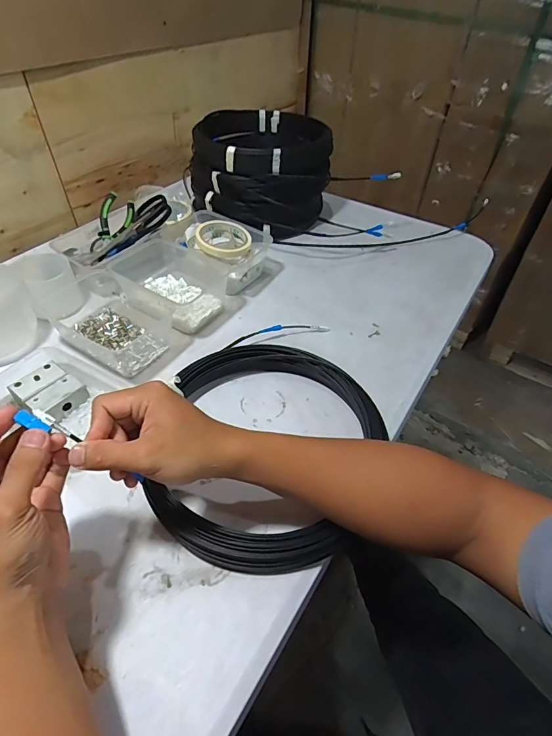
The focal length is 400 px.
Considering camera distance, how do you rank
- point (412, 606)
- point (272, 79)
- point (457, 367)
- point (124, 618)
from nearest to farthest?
1. point (124, 618)
2. point (412, 606)
3. point (272, 79)
4. point (457, 367)

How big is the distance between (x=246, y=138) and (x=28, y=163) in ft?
1.51

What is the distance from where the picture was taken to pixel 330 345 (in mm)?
605

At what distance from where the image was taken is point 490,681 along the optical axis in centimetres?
51.0

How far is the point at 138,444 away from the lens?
305 mm

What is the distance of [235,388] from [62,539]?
0.28m

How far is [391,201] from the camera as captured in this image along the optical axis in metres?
1.50

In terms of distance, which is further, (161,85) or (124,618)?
(161,85)

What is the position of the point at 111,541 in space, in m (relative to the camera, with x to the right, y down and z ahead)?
(-0.168, 0.177, 0.404)

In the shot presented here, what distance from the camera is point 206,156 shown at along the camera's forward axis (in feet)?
2.46

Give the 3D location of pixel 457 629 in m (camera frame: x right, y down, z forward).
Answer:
(0.272, 0.393, 0.596)

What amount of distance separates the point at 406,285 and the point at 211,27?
887 millimetres

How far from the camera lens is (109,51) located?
85.0 cm

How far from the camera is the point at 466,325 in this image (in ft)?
5.25

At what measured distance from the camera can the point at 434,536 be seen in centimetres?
33.5

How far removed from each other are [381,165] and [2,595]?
1.58m

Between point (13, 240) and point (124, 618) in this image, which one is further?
point (13, 240)

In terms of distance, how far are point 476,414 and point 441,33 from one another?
46.08 inches

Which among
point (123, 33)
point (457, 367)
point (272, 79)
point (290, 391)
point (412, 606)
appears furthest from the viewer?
point (457, 367)

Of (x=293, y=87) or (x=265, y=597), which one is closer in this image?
(x=265, y=597)

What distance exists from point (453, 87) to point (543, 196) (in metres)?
0.41

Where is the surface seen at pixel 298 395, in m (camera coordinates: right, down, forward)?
(0.030, 0.038, 0.533)

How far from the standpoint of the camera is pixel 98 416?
318mm
